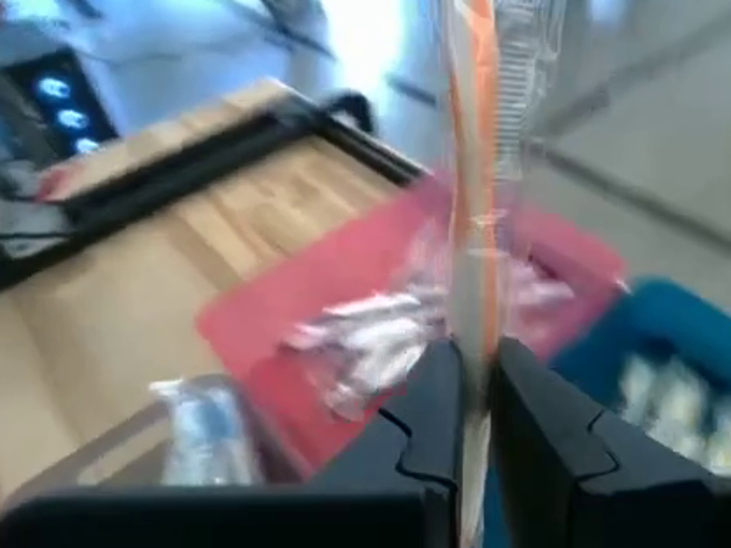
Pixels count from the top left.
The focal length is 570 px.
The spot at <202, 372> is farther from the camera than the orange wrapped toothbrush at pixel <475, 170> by 14 in.
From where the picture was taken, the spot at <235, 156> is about 26 in away.
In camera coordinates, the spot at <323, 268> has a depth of 18 in.
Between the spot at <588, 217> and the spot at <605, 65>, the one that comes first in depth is the spot at <588, 217>.
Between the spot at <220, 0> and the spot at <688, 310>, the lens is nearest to the spot at <688, 310>.
